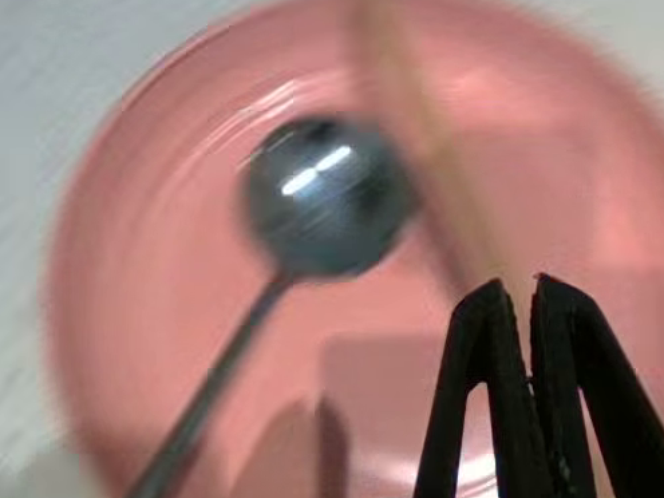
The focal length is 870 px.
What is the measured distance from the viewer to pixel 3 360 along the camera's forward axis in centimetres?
29.2

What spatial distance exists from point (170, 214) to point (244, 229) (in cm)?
2.3

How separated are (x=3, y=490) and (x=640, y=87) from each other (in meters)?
0.24

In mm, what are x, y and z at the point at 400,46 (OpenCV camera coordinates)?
(25, -70, 311)

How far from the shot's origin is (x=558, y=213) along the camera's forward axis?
11.52 inches

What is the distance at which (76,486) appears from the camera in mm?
275

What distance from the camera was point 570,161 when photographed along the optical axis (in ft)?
0.97

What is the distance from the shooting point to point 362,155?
28.9cm

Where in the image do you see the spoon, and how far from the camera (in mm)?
(323, 196), 285 mm

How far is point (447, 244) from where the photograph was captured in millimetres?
291

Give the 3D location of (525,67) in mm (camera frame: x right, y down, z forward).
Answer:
(67, -62, 300)

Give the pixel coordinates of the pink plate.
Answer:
(572, 201)

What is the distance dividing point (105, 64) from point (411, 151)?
0.11 m

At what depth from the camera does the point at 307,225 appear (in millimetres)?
285

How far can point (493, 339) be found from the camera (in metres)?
0.12
